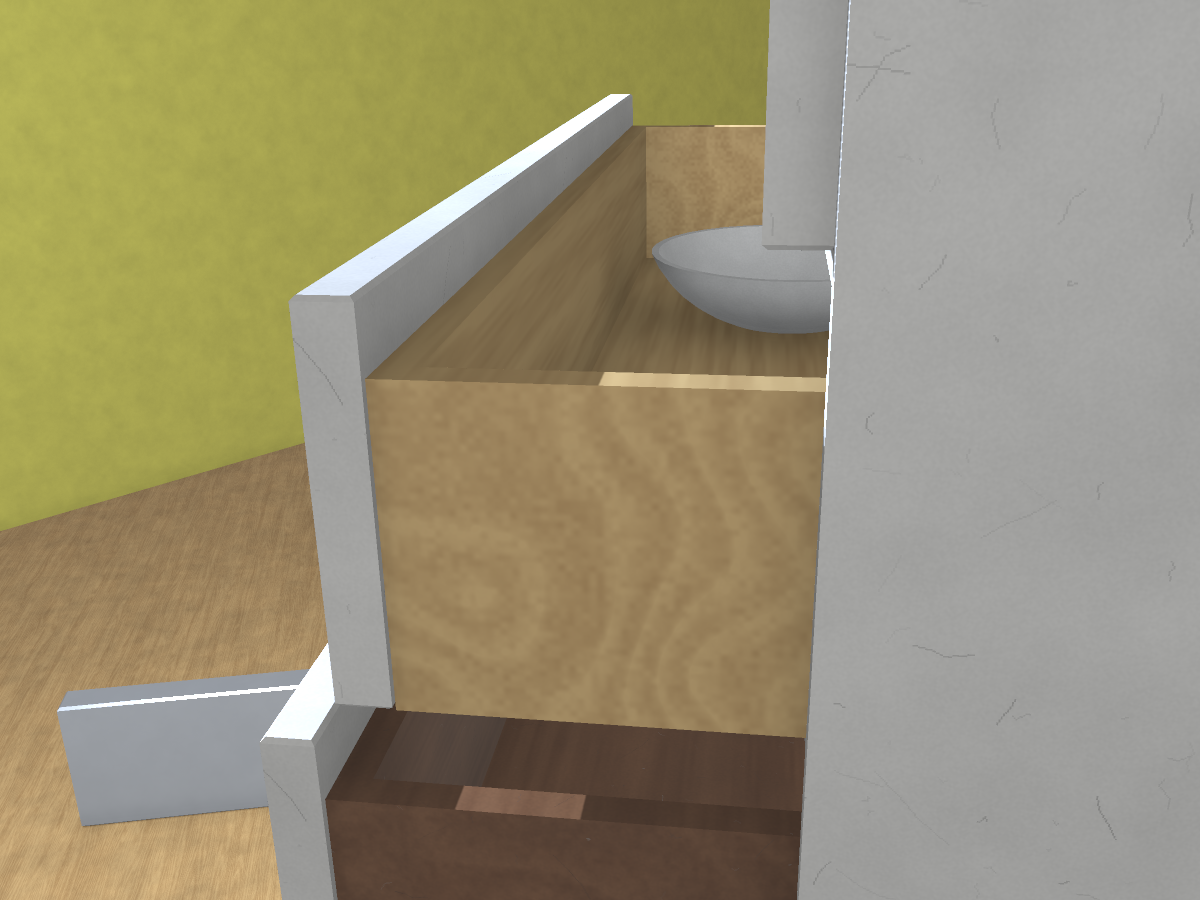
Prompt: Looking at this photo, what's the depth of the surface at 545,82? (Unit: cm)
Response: 363

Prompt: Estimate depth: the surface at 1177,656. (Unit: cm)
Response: 20

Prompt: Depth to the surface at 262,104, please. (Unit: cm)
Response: 301

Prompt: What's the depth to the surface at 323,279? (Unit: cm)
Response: 22

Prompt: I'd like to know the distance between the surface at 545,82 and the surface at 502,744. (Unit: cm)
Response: 348

